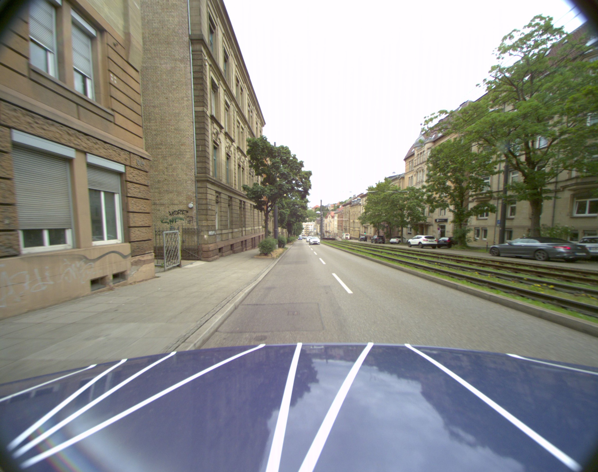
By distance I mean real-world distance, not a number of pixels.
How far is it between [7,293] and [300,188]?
39.9 ft

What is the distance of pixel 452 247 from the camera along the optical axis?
24.9 meters

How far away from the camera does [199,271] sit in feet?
31.5

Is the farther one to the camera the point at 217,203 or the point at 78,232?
the point at 217,203

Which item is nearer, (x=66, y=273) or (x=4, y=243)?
(x=4, y=243)

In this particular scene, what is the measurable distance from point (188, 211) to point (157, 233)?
251 cm

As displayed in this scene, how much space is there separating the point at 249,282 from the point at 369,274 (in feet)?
16.1

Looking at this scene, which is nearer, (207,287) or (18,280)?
(18,280)

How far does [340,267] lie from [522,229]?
24.0 metres

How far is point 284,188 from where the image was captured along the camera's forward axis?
505 inches

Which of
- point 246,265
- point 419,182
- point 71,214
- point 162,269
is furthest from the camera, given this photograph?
point 419,182

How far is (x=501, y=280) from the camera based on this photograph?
6.84 meters

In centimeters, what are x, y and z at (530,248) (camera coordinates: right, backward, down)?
(1379, -1257, 59)

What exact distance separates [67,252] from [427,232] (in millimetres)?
44635

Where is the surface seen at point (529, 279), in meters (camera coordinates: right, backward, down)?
(7.83, -7.18, 1.42)

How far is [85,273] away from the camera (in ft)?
16.2

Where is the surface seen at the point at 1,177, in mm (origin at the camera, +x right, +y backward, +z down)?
(-5093, -3584, -1045)

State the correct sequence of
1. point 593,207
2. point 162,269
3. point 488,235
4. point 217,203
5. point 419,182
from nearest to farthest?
1. point 162,269
2. point 217,203
3. point 593,207
4. point 488,235
5. point 419,182

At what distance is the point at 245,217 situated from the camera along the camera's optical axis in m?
20.1

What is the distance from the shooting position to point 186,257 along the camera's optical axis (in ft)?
34.2

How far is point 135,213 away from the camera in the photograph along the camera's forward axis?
21.3 feet

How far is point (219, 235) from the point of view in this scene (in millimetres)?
13774

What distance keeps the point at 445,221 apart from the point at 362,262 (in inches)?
1151
